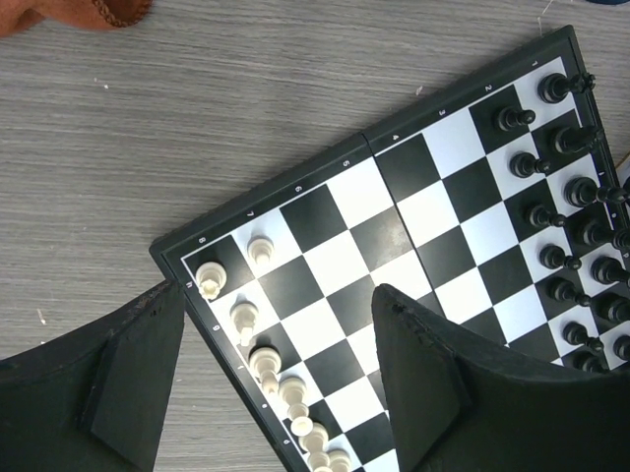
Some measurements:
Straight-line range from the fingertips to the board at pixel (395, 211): 5.3 inches.
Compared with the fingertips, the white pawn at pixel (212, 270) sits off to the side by 1.5 inches to the left.
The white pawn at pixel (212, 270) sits 9.6 inches from the camera.
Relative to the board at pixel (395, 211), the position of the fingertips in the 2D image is lower.
